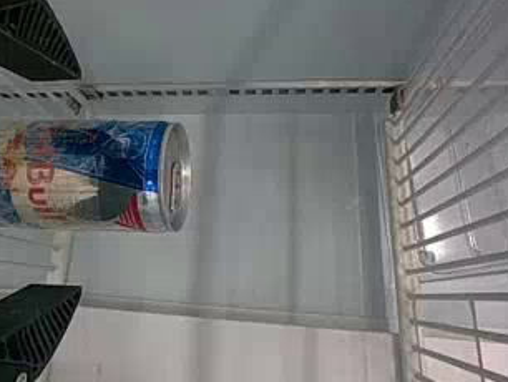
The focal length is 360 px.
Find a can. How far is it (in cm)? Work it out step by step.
Position in the image: (67, 175)
Edge pixels: (50, 122), (50, 228)
Span in the image = 228 - 122 = 106 px
Real span: about 4.8 cm
Depth = focal length * real span / span in the image = 360 * 4.8 / 106 = 16.3 cm
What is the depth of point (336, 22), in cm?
23.3
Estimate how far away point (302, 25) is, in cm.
23.8
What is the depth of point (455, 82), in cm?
20.4
